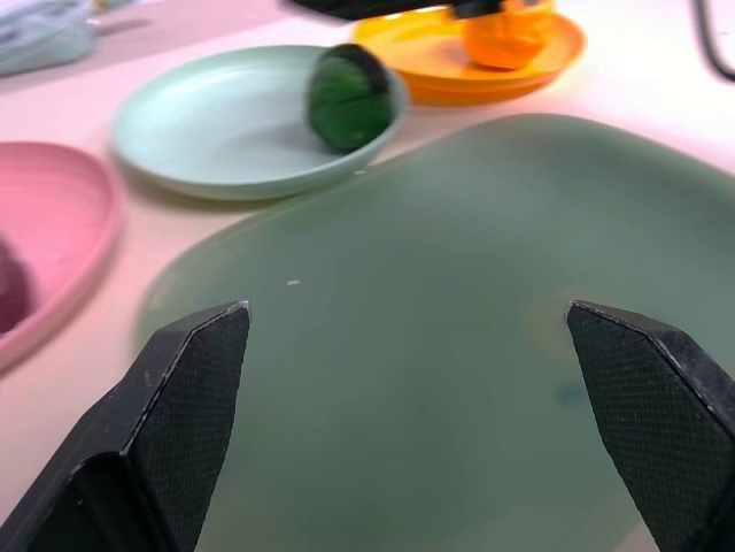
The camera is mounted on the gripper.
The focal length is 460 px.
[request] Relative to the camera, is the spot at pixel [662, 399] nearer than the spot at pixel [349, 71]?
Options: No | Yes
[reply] Yes
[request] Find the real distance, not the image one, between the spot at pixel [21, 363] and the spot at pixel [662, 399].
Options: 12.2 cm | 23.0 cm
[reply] 23.0 cm
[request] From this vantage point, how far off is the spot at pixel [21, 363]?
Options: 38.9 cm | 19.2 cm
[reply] 19.2 cm
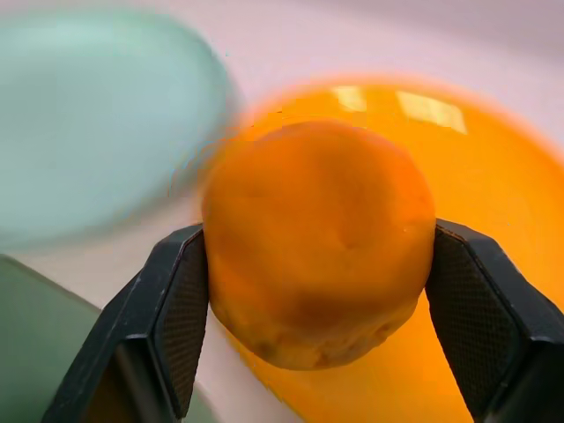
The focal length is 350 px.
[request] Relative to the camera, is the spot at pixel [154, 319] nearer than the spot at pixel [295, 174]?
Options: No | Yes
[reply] Yes
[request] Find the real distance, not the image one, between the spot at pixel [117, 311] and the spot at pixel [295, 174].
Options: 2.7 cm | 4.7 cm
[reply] 4.7 cm
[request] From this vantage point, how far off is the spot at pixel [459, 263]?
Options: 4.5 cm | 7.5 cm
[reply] 7.5 cm
